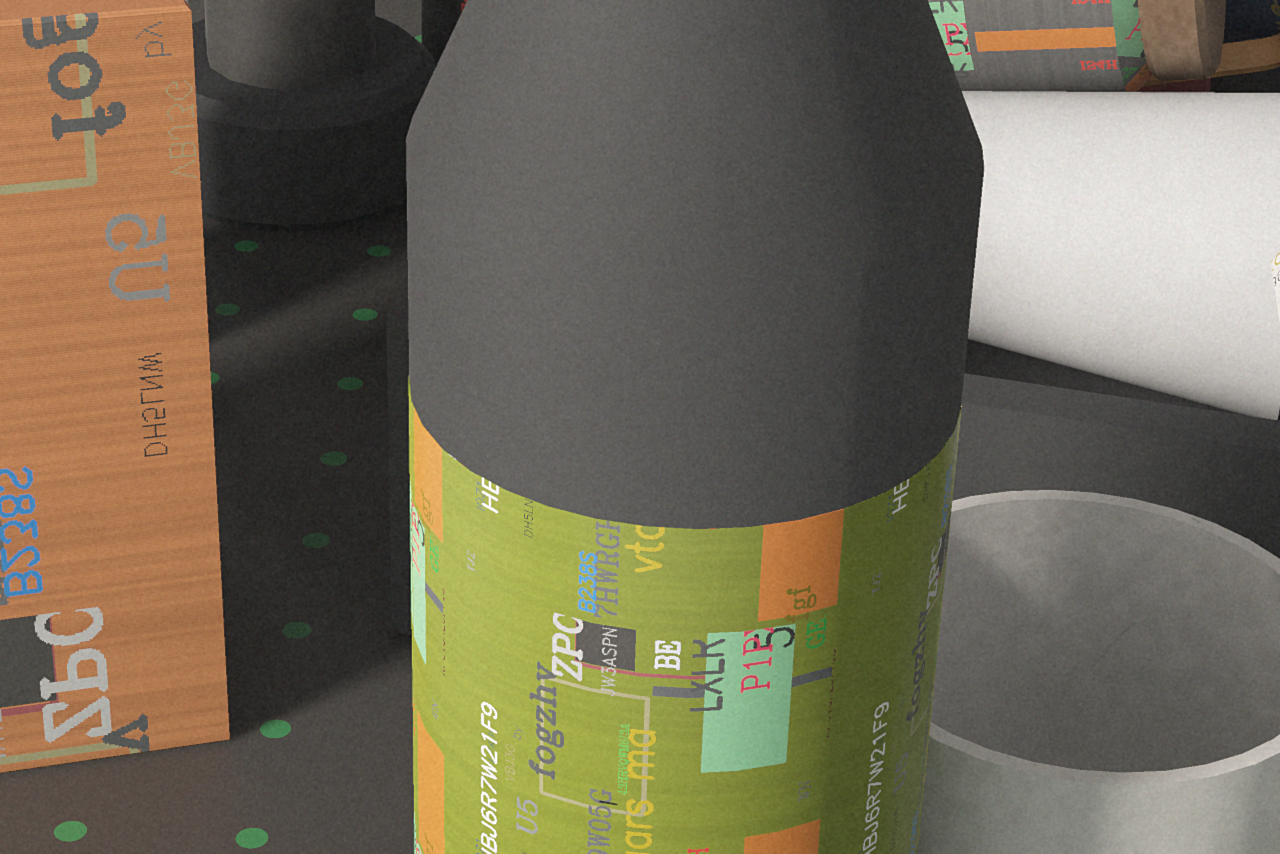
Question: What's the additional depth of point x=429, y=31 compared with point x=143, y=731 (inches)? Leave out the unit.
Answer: 9.5

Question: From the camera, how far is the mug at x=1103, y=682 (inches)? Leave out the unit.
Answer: 21.2

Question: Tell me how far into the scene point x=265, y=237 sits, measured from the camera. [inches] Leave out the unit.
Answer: 30.1

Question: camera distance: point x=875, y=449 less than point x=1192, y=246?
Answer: yep

